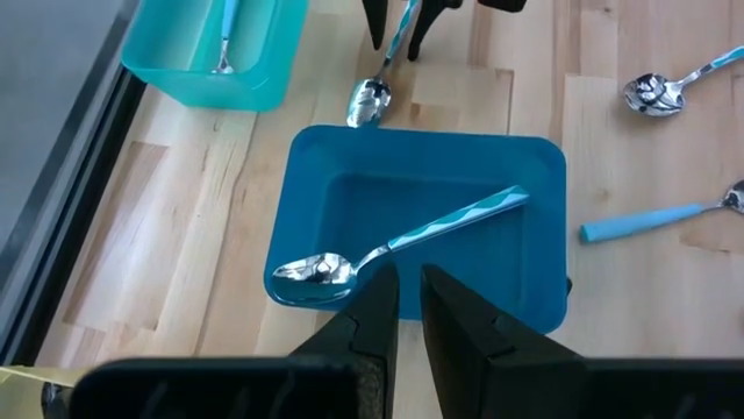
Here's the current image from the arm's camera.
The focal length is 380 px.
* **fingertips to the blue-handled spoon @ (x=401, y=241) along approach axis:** 14.6 centimetres
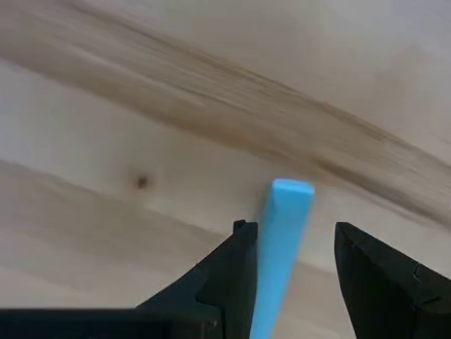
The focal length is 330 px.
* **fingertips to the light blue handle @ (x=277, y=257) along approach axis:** 1.2 centimetres
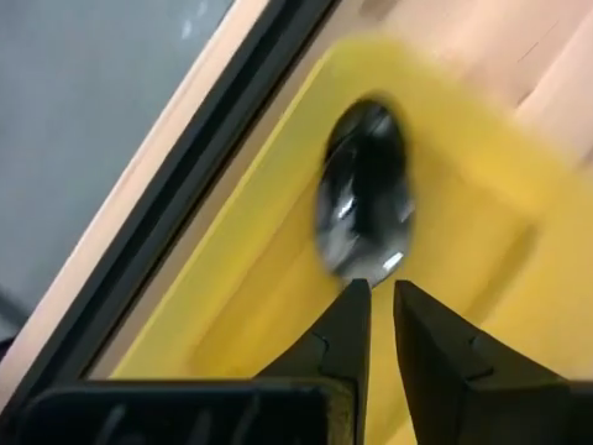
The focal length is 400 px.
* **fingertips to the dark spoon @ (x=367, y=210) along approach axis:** 7.2 centimetres
